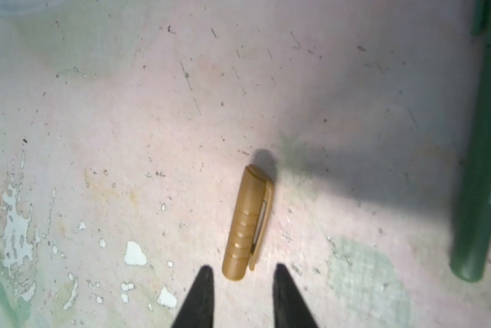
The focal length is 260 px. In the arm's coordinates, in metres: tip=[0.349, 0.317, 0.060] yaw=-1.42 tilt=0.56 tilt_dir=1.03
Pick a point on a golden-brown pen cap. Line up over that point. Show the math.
Golden-brown pen cap: at (255, 189)
Where the gripper would land: (277, 221)
Gap right in the picture ≈ -0.008 m
Gap up in the picture ≈ 0.017 m
Picture right, in the arm's axes = (cos(yaw), sin(yaw)) = (cos(-1.42), sin(-1.42)) = (0.150, -0.989)
Picture up, in the arm's axes = (-sin(yaw), cos(yaw)) = (0.989, 0.150)
Move = gap right × picture right + gap up × picture up = -0.008 × (0.150, -0.989) + 0.017 × (0.989, 0.150) = (0.016, 0.010) m
Target = tip + move = (0.349, 0.317) + (0.016, 0.010) = (0.365, 0.327) m
Length of the move = √(0.016² + 0.010²) = 0.019 m
Lined up already (within 0.02 m)? 0.019 < 0.02, so yes
